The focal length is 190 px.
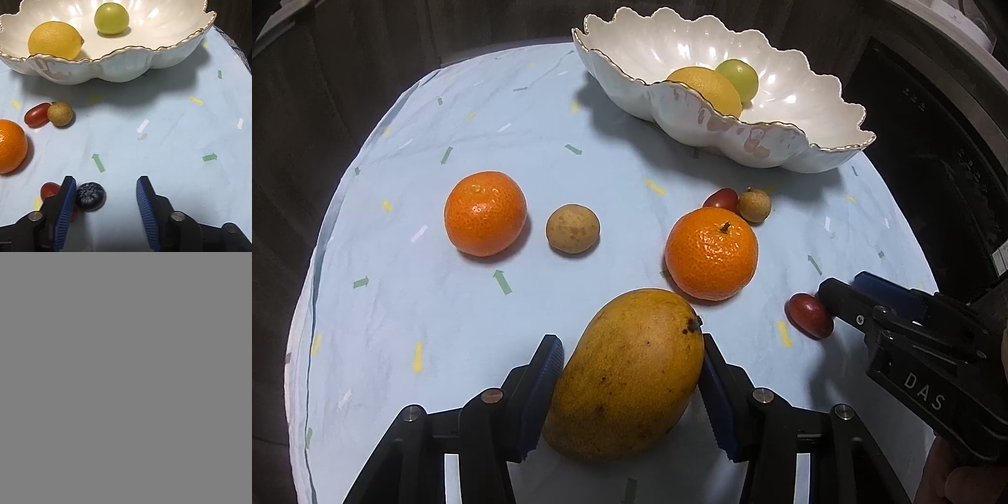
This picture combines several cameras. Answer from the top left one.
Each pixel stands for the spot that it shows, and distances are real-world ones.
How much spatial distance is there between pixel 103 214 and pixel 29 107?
0.132 metres

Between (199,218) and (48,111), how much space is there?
0.491ft

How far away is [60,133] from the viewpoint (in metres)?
0.157

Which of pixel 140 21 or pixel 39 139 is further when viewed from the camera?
pixel 140 21

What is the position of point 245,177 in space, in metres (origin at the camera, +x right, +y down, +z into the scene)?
(0.100, 0.041, 0.126)

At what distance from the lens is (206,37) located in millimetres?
236

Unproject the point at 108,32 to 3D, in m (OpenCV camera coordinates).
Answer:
(-0.020, -0.125, 0.226)

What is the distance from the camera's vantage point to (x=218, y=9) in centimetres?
48.6

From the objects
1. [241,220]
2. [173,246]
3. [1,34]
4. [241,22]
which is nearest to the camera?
[173,246]

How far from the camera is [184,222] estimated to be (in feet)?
0.234

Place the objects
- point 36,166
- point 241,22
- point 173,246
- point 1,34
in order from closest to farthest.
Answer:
point 173,246
point 36,166
point 1,34
point 241,22

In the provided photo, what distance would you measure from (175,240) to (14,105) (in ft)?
0.648

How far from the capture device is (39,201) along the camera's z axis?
0.121 m

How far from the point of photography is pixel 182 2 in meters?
0.218

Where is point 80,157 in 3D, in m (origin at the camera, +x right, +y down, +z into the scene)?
(-0.036, 0.026, 0.143)

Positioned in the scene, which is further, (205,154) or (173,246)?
(205,154)

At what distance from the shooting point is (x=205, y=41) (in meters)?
0.231

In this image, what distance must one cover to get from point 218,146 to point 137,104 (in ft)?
0.272

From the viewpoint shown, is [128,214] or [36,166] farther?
[36,166]

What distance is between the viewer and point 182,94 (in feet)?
0.583

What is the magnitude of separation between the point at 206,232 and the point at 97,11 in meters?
0.258

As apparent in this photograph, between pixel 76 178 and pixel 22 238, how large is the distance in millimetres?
80

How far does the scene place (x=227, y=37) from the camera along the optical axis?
26.4 cm
